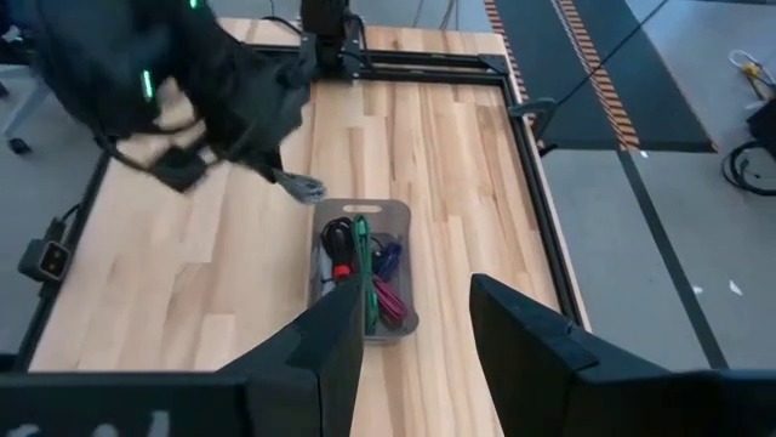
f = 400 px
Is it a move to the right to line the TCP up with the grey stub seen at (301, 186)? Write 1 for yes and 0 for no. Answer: 0
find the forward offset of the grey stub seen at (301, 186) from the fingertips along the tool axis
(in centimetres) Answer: 29.8
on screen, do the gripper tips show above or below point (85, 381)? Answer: above
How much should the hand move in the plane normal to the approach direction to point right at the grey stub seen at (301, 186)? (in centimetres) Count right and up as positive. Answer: (-9.7, -5.4)
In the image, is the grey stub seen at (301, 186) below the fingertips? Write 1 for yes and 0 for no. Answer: 0
